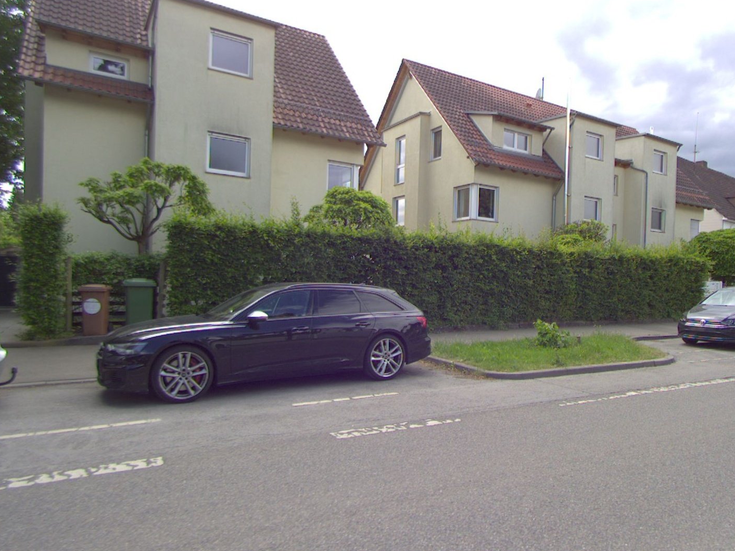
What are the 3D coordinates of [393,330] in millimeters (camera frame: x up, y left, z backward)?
(-858, -427, -8250)

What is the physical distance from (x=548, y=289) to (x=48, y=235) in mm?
12889

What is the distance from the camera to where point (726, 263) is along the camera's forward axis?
2262 centimetres

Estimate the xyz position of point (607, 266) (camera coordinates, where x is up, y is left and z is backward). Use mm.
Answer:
(312, -8184, -16831)

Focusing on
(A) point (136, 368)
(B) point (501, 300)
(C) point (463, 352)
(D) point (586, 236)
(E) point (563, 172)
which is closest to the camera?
(A) point (136, 368)

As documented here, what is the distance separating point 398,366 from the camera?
8.57 metres

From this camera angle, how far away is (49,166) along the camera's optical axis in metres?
14.0

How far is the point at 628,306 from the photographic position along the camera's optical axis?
1751 cm

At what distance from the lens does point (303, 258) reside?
12.0 m

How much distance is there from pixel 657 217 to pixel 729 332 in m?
15.1

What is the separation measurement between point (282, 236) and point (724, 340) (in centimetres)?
1158

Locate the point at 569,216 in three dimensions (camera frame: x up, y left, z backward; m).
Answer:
(2.46, -8.81, -21.68)

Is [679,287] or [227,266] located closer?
[227,266]

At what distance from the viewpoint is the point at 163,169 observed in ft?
39.4

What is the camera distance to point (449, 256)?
14.3 metres

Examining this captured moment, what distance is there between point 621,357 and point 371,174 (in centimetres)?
2051

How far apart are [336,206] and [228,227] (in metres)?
3.17

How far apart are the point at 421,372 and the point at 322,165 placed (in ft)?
35.5

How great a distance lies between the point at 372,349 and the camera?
7.97 meters

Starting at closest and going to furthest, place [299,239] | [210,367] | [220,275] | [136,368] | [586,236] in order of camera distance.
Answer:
1. [136,368]
2. [210,367]
3. [220,275]
4. [299,239]
5. [586,236]

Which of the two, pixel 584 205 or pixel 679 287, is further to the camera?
pixel 584 205

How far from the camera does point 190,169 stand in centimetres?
1459
